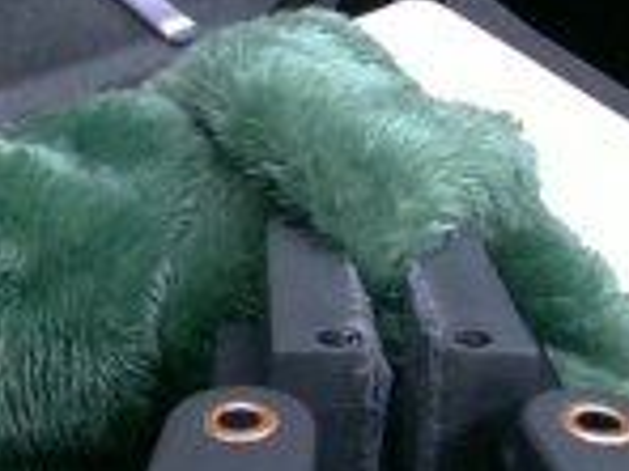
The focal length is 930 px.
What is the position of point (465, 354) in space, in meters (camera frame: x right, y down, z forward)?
(0.013, 0.010, 0.080)

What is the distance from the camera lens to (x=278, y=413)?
7.4 centimetres

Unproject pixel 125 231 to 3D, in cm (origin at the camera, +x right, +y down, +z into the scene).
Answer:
(-2.3, -0.1, 11.2)

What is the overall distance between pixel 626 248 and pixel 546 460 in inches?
22.23

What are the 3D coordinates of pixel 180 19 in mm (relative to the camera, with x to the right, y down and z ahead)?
(-273, -441, 1860)

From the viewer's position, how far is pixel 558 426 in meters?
0.07

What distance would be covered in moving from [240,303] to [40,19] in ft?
6.04

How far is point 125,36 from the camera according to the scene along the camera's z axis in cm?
182.8

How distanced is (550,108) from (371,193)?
0.63 m

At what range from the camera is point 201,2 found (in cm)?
199.9

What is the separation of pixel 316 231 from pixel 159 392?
0.03 m

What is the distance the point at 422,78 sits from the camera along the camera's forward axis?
69.8cm

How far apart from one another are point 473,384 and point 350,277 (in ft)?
0.06

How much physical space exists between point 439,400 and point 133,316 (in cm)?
4.3

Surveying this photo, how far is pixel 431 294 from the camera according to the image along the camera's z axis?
8.8cm

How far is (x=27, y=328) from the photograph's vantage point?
0.357 ft

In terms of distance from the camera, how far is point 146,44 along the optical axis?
1821mm

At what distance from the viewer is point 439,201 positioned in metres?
0.10
